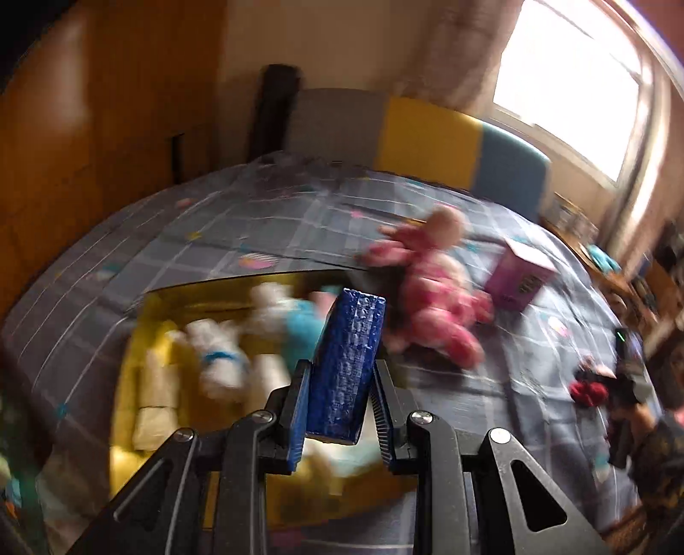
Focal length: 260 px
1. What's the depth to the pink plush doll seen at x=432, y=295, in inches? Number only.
11.5
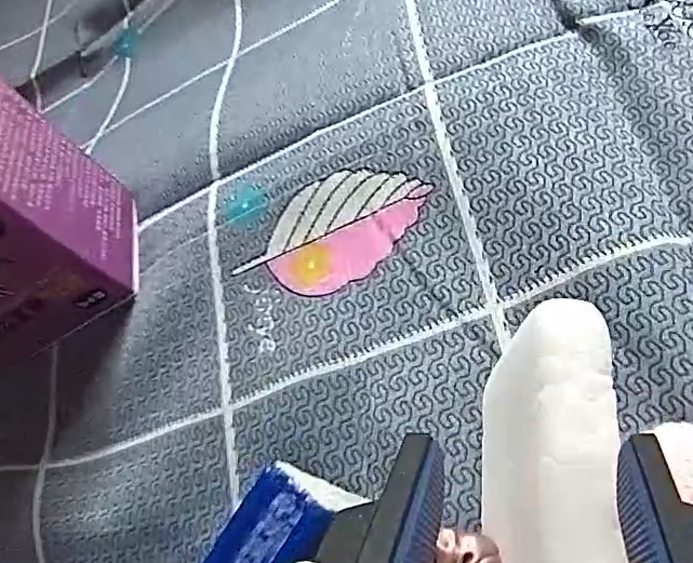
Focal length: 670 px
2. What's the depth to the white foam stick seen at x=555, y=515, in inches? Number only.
4.7
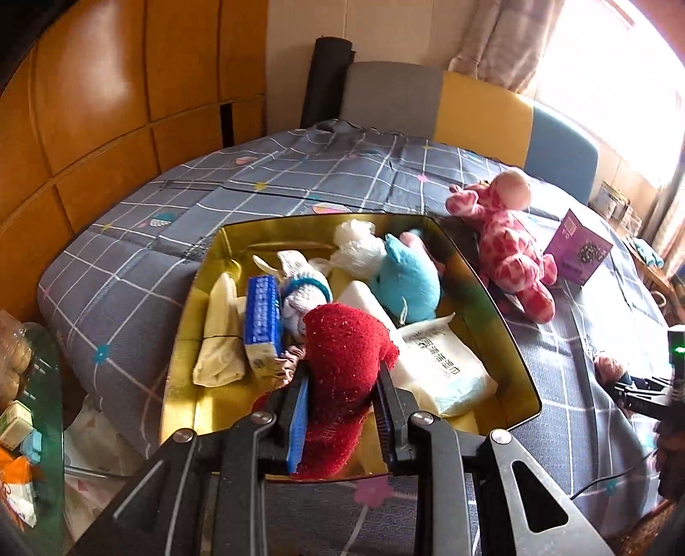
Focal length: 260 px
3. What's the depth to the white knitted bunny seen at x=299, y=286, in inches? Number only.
8.8
